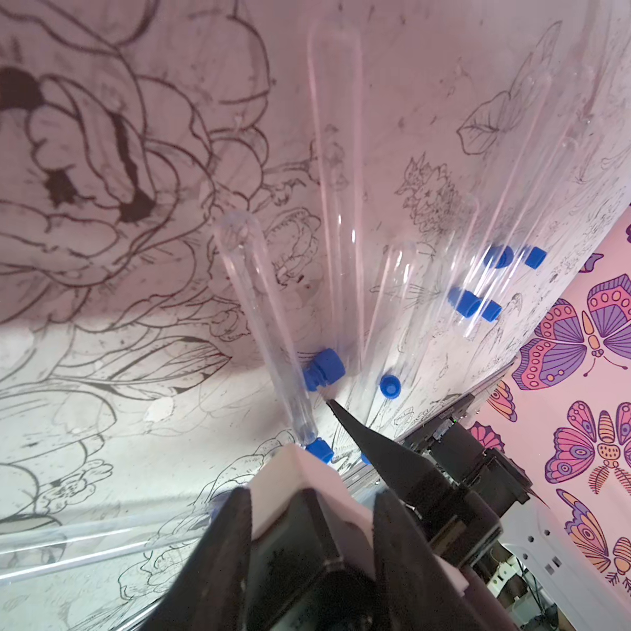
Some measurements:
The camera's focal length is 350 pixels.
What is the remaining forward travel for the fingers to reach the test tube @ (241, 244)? 4.3cm in the pointing direction.
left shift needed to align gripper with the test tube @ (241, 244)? Yes.
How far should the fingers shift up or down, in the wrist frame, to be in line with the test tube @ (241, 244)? Offset is 5.6cm up.
